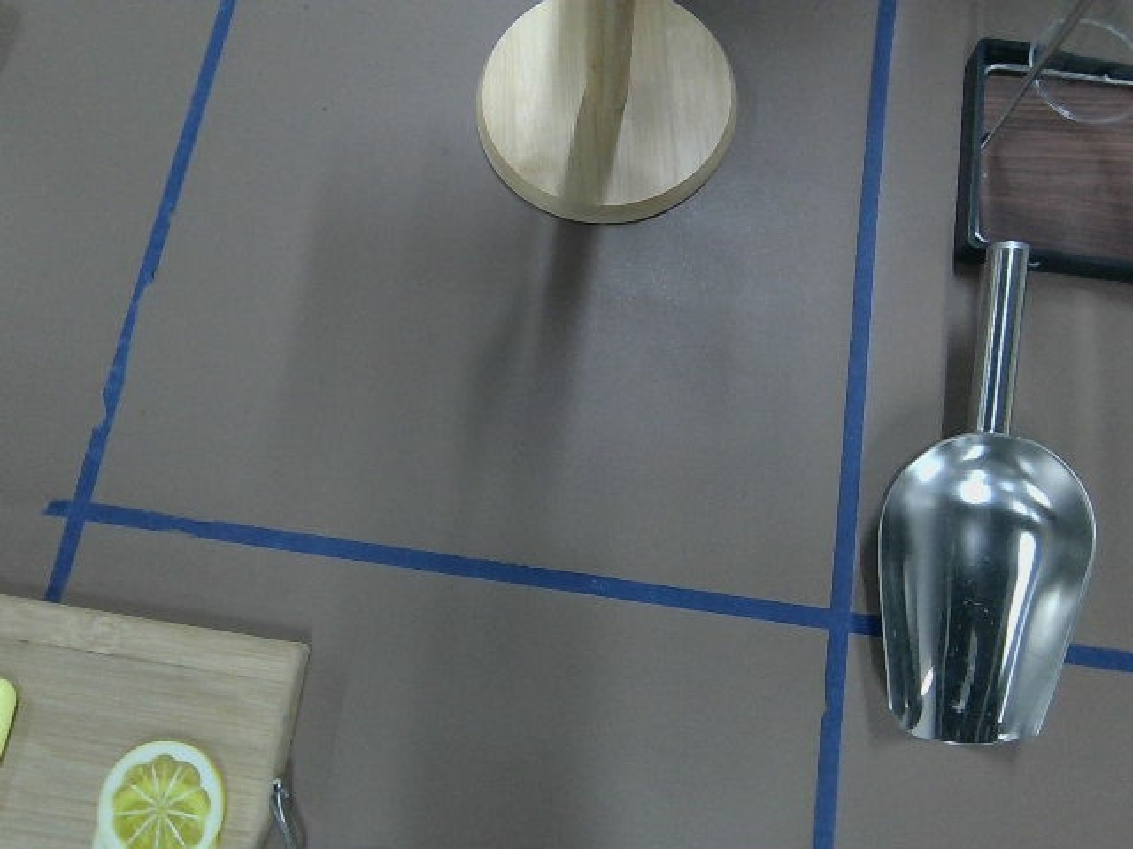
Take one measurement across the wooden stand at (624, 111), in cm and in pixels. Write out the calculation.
Actual span ≈ 14.7 cm
Opposite edges: (478, 111), (735, 111)
Span in pixels = 735 − 478 = 257 px
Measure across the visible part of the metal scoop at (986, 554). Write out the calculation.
Actual span ≈ 22.9 cm
Opposite edges: (986, 260), (986, 741)
Span in pixels = 741 − 260 = 481 px
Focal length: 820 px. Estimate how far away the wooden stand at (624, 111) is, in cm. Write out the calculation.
Distance = focal length × actual span ÷ span in pixels = 820 × 14.7 ÷ 257 = 46.9 cm
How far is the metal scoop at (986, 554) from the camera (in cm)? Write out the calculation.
Distance = focal length × actual span ÷ span in pixels = 820 × 22.9 ÷ 481 = 39.0 cm
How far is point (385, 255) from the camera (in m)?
0.465
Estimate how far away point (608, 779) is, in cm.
39.5
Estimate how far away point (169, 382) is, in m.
0.451
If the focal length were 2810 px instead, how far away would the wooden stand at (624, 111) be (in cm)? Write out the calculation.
Distance = focal length × actual span ÷ span in pixels = 2810 × 14.7 ÷ 257 = 160.7 cm
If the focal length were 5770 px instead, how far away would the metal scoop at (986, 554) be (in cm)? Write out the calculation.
Distance = focal length × actual span ÷ span in pixels = 5770 × 22.9 ÷ 481 = 274.7 cm
